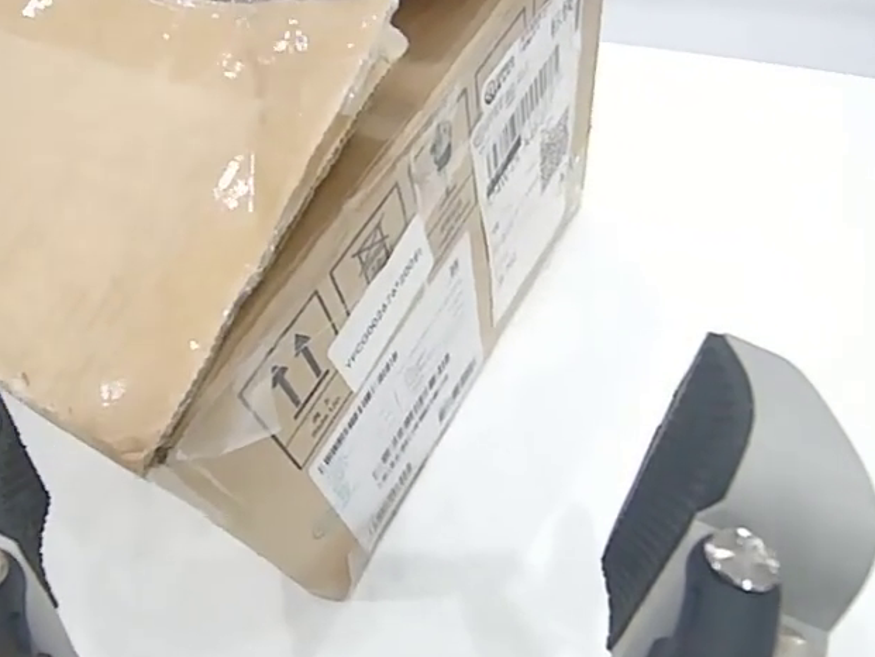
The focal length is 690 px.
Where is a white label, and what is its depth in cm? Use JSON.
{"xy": [400, 408], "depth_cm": 25.0}
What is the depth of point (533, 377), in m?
0.314
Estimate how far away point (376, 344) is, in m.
0.213
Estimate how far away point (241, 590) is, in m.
0.287
